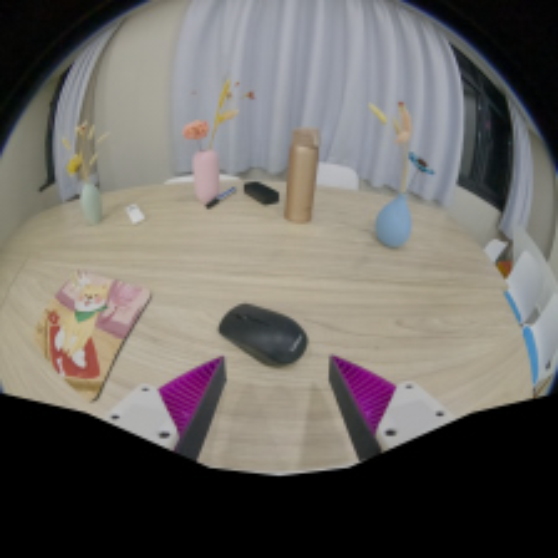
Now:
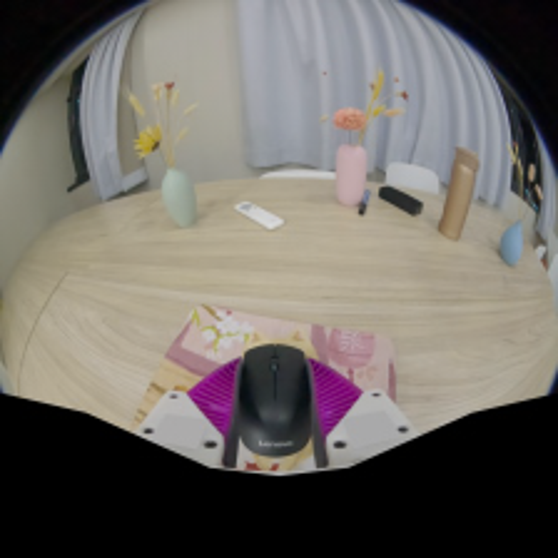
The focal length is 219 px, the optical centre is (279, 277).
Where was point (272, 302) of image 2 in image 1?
[105, 268]
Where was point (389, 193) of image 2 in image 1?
[253, 188]
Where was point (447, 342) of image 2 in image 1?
[201, 303]
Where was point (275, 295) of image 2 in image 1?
[109, 264]
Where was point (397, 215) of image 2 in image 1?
[247, 206]
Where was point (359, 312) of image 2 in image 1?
[145, 274]
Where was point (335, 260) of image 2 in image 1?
[156, 242]
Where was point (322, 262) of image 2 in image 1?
[147, 244]
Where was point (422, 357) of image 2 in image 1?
[168, 309]
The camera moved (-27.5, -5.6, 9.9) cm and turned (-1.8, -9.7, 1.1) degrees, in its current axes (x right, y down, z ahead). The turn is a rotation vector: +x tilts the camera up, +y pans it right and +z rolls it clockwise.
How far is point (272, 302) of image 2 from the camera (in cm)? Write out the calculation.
In image 1: (105, 268)
Lens distortion: too large to triangulate
Estimated depth ~ 28.1 cm
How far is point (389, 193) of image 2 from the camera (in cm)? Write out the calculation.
In image 1: (253, 188)
Lens distortion: too large to triangulate
Estimated depth ~ 48.6 cm
